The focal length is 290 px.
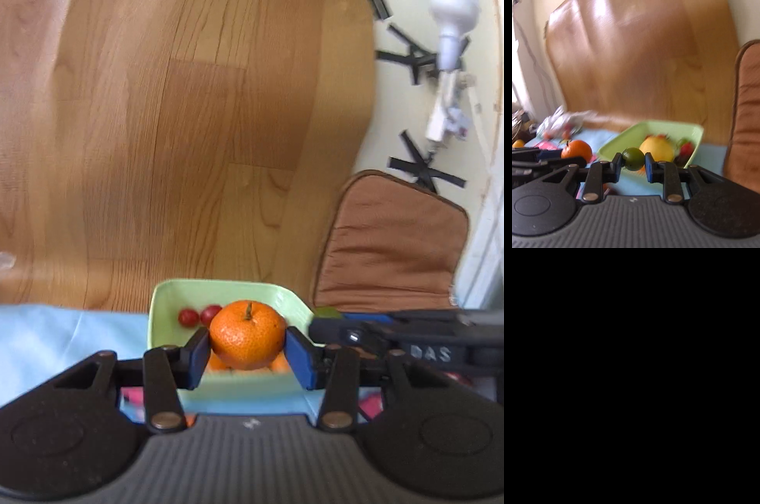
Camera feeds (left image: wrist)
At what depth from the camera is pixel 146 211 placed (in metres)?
0.342

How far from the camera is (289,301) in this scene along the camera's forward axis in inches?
13.79

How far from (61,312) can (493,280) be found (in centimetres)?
80.0

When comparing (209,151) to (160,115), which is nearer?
(160,115)

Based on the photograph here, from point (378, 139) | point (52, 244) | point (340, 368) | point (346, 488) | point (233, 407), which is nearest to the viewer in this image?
point (346, 488)

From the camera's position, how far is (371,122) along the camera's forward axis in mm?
369

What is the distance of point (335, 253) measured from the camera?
42.0 cm

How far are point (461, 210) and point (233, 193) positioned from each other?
46.2cm

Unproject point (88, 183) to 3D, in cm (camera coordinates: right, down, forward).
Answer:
(-19.7, -8.6, 30.4)

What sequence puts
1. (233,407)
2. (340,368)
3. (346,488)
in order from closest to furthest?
(346,488) < (340,368) < (233,407)

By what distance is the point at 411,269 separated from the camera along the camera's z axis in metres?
0.471

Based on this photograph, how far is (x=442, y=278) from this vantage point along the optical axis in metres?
0.511

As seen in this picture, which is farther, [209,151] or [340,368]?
[209,151]

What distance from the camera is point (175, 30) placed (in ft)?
0.825

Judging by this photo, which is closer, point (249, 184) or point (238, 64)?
point (238, 64)

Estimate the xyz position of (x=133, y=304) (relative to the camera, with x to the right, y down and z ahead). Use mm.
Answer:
(-157, 68, 354)

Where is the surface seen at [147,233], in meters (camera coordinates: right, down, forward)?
(-0.135, -0.025, 0.356)

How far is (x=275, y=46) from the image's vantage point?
0.929 ft

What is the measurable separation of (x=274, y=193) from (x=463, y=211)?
419 millimetres

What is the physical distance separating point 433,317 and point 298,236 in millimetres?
253

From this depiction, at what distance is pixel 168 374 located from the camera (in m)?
0.079

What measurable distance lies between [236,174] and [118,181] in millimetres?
145

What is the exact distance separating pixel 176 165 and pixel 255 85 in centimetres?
13.2
